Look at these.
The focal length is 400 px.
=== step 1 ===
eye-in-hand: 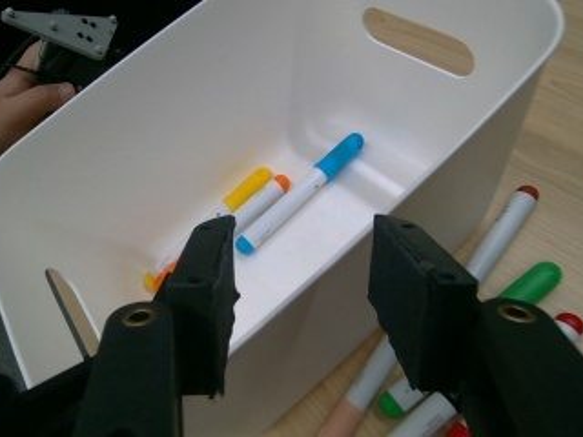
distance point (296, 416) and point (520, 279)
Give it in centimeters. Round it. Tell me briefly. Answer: Straight-line distance, point (296, 416) to point (520, 279): 16 cm.
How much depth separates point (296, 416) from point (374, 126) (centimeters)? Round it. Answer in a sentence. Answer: Seen from the camera, point (374, 126) lies further off than point (296, 416) by about 7 cm.
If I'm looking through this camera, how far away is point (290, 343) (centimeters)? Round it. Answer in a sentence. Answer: From the lens, point (290, 343) is about 16 cm away.
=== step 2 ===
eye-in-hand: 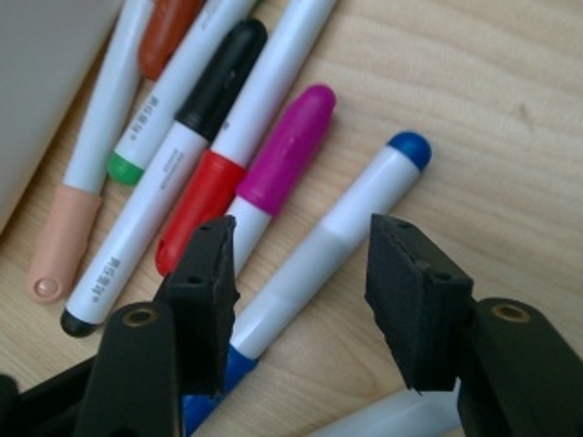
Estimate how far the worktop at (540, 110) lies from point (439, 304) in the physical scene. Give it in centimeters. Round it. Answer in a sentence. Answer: Between point (439, 304) and the worktop at (540, 110), the distance is 10 cm.
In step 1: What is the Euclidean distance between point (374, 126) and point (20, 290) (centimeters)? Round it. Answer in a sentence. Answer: A string stretched from point (374, 126) to point (20, 290) would measure 26 cm.
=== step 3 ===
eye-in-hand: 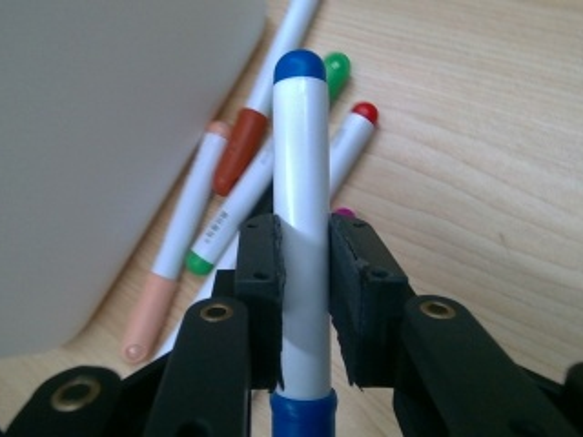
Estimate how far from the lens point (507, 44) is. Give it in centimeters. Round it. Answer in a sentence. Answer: Along the camera's viewing axis, point (507, 44) is 20 cm out.
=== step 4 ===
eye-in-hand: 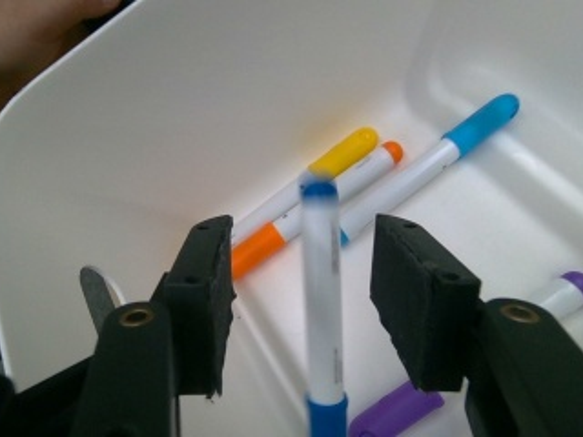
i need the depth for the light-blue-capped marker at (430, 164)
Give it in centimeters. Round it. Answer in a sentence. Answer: The light-blue-capped marker at (430, 164) has a depth from the camera of 23 cm.
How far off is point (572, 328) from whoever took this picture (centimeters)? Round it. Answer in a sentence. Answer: From the viewpoint of this photo, point (572, 328) is 20 cm away.
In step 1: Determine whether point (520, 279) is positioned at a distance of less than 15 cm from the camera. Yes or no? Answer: No
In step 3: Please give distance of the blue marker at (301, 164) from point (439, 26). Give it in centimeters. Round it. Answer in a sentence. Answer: The blue marker at (301, 164) and point (439, 26) are 16 cm apart.
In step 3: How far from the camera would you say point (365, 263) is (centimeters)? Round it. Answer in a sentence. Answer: Measured from the camera, point (365, 263) is 8 cm away.
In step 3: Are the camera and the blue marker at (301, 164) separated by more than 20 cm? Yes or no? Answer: No
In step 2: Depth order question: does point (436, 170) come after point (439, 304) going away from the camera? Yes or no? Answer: Yes
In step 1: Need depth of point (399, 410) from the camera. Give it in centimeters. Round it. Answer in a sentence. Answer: Point (399, 410) lies at roughly 22 cm from the camera.
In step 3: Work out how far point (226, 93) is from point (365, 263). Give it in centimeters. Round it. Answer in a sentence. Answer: The straight-line distance between point (226, 93) and point (365, 263) is 16 cm.
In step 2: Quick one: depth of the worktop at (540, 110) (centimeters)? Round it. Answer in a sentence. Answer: The worktop at (540, 110) is at a depth of 13 cm.
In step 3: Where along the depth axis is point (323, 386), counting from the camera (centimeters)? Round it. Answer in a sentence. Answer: Point (323, 386) is at a depth of 9 cm.
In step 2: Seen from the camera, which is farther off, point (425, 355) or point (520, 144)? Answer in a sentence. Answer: Out of point (425, 355) and point (520, 144), the one further from the camera is point (520, 144).
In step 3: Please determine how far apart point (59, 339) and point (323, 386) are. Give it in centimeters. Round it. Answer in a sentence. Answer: The actual distance between point (59, 339) and point (323, 386) is close to 16 cm.
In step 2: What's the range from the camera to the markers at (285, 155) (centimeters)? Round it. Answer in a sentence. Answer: The distance between the lens and the markers at (285, 155) is 13 cm.
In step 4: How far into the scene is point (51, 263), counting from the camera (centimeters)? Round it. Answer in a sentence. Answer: The z-distance from the camera to point (51, 263) is 14 cm.
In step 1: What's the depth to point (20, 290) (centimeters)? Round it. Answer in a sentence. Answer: From where the picture was taken, point (20, 290) is about 18 cm away.
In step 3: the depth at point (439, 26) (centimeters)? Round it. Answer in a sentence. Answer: The z-distance from the camera to point (439, 26) is 21 cm.
